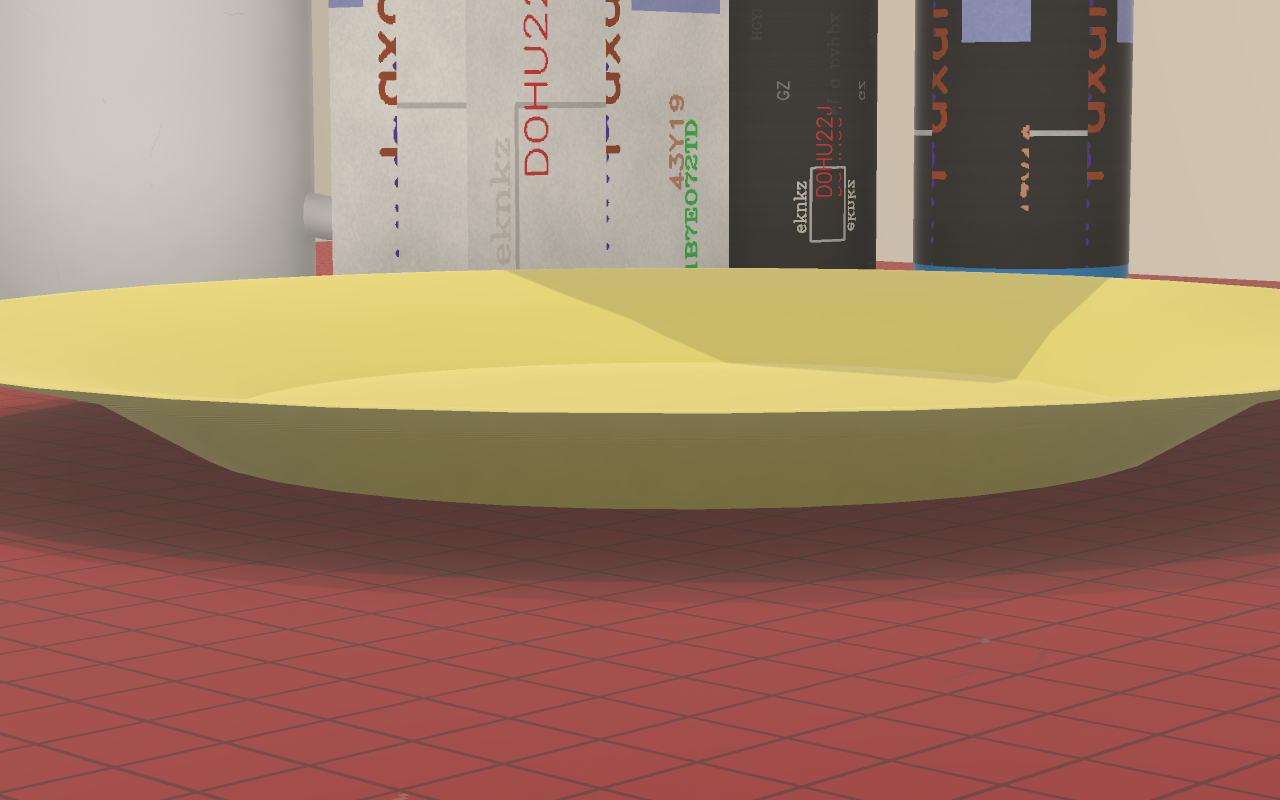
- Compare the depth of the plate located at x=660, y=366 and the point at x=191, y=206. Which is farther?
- The point at x=191, y=206.
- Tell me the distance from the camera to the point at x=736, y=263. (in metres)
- ~0.58 m.
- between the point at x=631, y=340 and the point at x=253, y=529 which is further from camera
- The point at x=631, y=340.
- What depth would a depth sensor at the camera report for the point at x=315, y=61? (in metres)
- ~5.15 m.
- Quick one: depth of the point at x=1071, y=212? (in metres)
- ~0.51 m.
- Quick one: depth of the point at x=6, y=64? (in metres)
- ~0.55 m.
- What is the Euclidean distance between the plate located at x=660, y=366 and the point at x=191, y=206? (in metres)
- ~0.16 m.
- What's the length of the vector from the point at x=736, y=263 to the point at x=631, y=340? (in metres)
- ~0.14 m.
